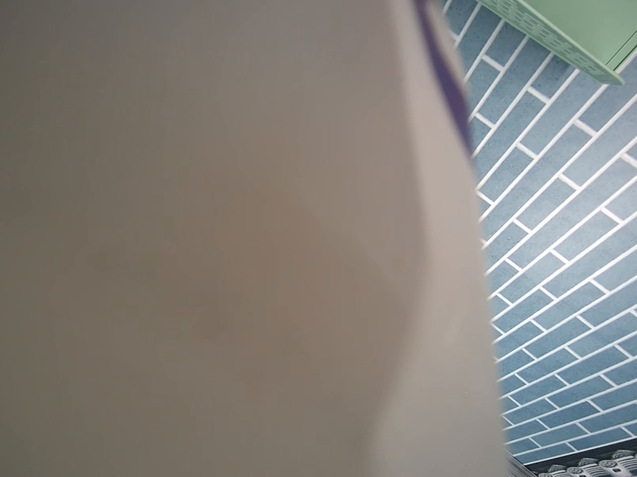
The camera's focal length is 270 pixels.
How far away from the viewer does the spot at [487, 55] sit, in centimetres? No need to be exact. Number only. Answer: 40
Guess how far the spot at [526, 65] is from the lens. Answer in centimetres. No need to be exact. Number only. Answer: 39
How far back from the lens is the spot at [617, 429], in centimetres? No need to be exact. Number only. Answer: 52
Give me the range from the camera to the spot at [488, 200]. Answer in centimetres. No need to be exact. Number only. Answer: 48
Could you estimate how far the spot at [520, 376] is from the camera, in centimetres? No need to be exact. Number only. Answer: 59
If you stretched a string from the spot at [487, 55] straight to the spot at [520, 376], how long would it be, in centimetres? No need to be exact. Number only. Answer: 64
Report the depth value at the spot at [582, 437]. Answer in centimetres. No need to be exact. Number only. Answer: 57
